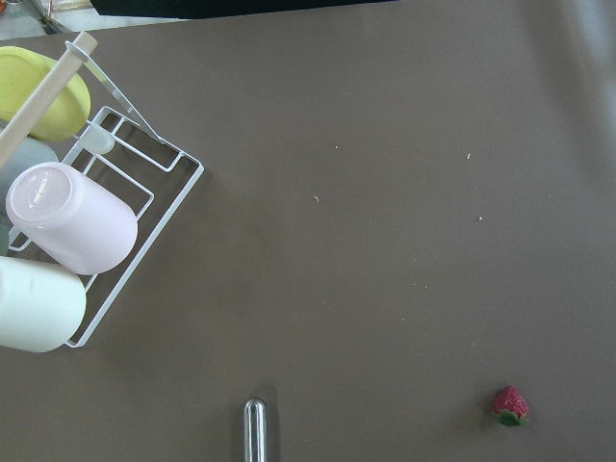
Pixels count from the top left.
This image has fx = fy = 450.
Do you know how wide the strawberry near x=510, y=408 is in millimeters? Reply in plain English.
Close to 32 millimeters.

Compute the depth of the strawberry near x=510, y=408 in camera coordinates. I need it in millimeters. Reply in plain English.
424 millimeters or so.

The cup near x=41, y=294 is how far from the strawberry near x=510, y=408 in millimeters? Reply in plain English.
Best guess: 419 millimeters.

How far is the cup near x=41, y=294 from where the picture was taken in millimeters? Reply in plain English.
Estimated at 336 millimeters.

